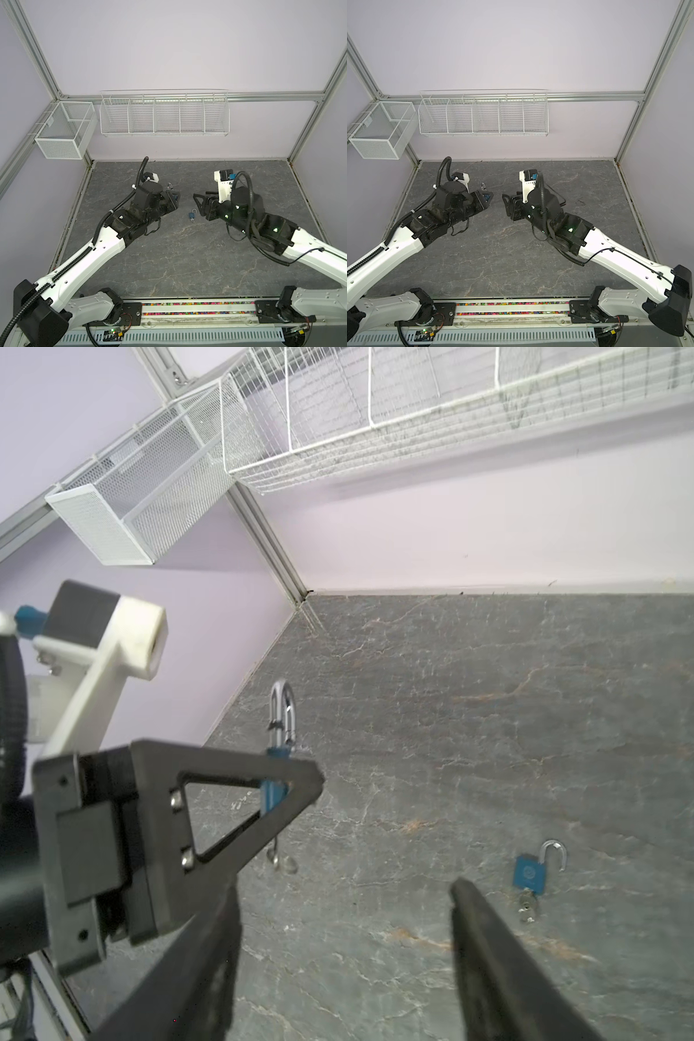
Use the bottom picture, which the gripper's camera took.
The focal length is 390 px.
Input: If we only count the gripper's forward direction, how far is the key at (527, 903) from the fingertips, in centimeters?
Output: Roughly 16.4 cm ahead of the tips.
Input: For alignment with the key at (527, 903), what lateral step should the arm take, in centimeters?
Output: 16.5 cm to the right, approximately.
